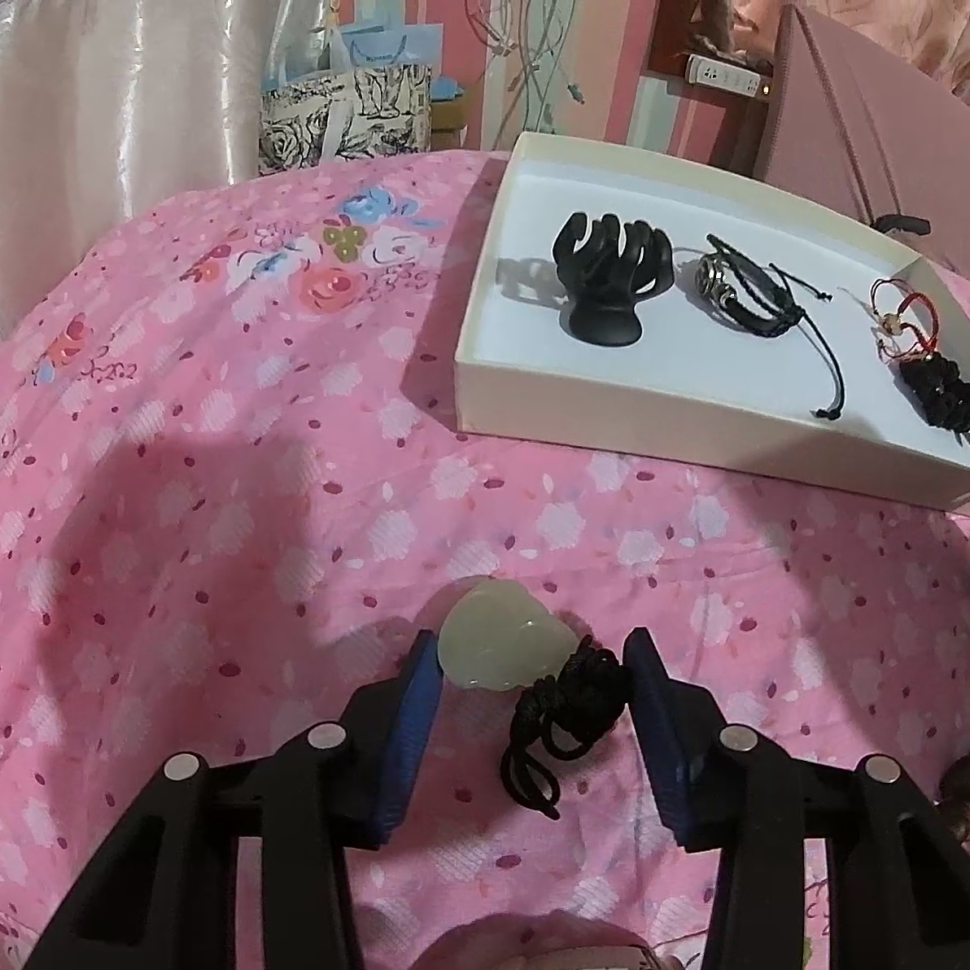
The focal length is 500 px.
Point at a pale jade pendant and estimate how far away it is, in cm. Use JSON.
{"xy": [495, 646], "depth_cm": 12.5}
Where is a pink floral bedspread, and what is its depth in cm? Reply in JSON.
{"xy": [164, 487], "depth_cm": 14.0}
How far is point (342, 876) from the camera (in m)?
0.048
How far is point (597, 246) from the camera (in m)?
0.174
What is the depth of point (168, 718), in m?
0.105
